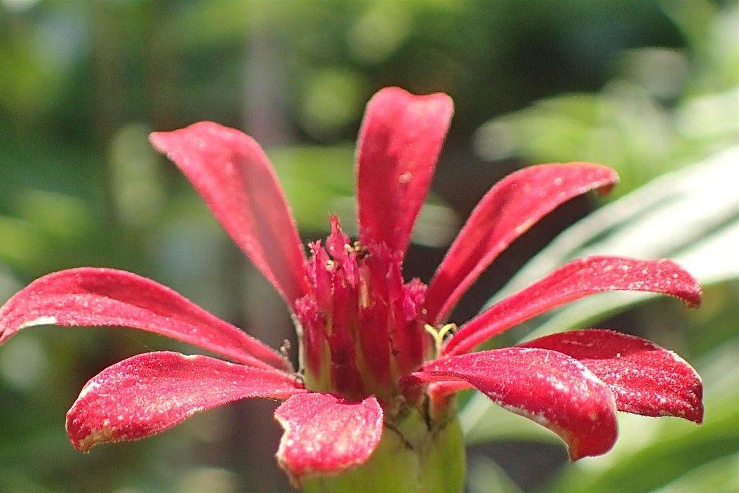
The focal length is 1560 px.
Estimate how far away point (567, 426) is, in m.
0.07
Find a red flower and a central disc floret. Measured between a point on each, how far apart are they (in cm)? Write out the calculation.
Red flower: pixel (367, 310), depth ≈ 9.2 cm
Central disc floret: pixel (360, 319), depth ≈ 9.1 cm
Difference in the image plane ≈ 0.1 cm
Depth difference = 9.2 - 9.1 = 0.1 cm
Distance = sqrt(difference in the image plane^2 + depth difference^2) = sqrt(0.1^2 + 0.1^2) = 0.1 cm
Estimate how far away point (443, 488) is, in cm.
8.8
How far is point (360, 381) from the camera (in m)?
0.09
